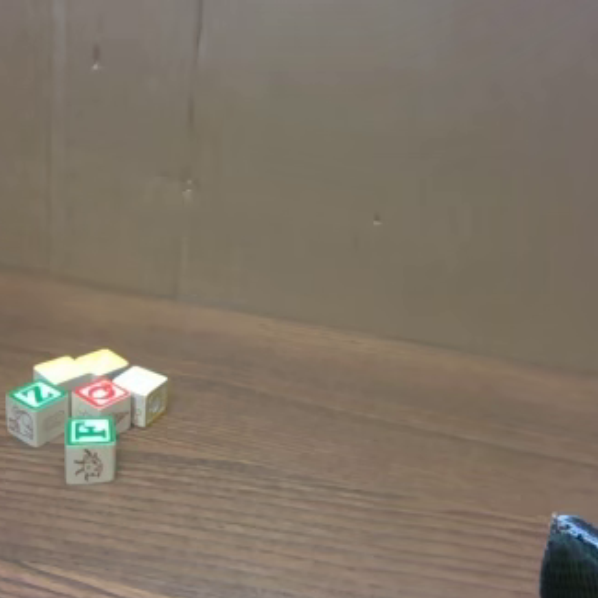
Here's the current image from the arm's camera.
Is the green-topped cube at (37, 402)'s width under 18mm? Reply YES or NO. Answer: NO
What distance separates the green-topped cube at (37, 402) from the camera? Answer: Around 0.40m.
